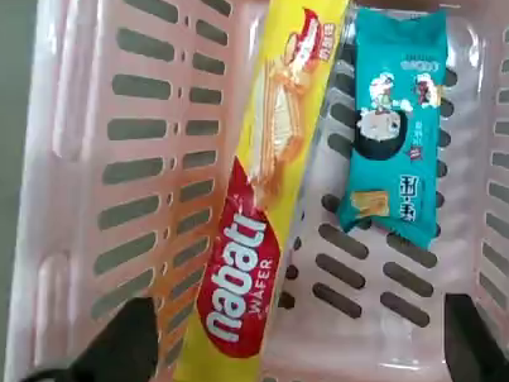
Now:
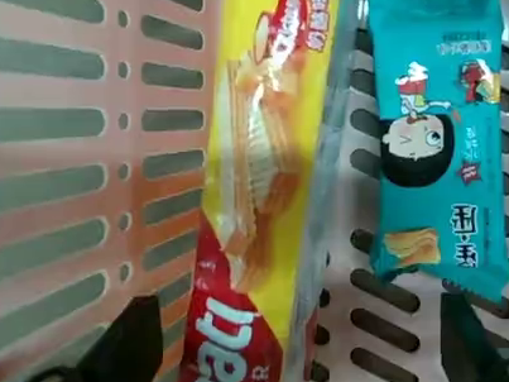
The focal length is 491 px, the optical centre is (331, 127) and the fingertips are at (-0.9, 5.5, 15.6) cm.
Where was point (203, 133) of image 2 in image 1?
[222, 108]
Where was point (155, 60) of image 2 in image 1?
[201, 51]
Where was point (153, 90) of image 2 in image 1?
[197, 73]
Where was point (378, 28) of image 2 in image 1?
[361, 45]
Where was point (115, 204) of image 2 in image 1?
[169, 149]
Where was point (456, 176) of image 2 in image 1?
[405, 155]
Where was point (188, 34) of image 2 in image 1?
[220, 34]
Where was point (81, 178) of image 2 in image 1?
[154, 128]
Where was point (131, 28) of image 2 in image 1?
[190, 27]
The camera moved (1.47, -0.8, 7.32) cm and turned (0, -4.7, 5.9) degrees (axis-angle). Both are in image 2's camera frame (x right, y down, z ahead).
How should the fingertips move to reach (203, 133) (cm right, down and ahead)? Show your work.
Match in image 1: (222, 108)
Lens distortion: small
With the camera's turn undone = (222, 108) rotated by (0, 4.7, -5.9) degrees = (262, 117)
Parallax in x = 262 - 203 = 59 px
Pixels from centre = 262 - 331 = -69 px
Depth = (focal length * move right - pixels from centre * move ahead) / parallax = (491 * 1.47 - (-69) * 7.32) / 59 = (721.77 - (-505.08)) / 59 = 1226.85 / 59 = 20.8 cm
Right of the camera = (x - centre x) * depth / focal length = (203 - 331) * 20.8 / 491 = -5.4 cm
Down from the camera = (y - centre y) * depth / focal length = (133 - 127) * 20.8 / 491 = 0.3 cm
Offset = (right, down, depth) - fingertips = (-5.4, 0.3, 20.8) - (-0.9, 5.5, 15.6) = (-4.5, -5.2, 5.2) cm
If I closed now, would that point be between the fingertips? no
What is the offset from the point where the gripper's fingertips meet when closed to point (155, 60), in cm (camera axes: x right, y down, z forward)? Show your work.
Match in image 1: (201, 51)
Lens distortion: small
With the camera's turn undone = (201, 51) rotated by (0, 4.7, -5.9) degrees = (236, 64)
Parallax in x = 236 - 155 = 81 px
Pixels from centre = 236 - 331 = -95 px
Depth = (focal length * move right - pixels from centre * move ahead) / parallax = (491 * 1.47 - (-95) * 7.32) / 81 = (721.77 - (-695.4)) / 81 = 1417.17 / 81 = 17.5 cm
Right of the camera = (x - centre x) * depth / focal length = (155 - 331) * 17.5 / 491 = -6.3 cm
Down from the camera = (y - centre y) * depth / focal length = (60 - 127) * 17.5 / 491 = -2.4 cm
Offset = (right, down, depth) - fingertips = (-6.3, -2.4, 17.5) - (-0.9, 5.5, 15.6) = (-5.4, -7.9, 1.9) cm
If I closed now, would that point be between the fingertips? no
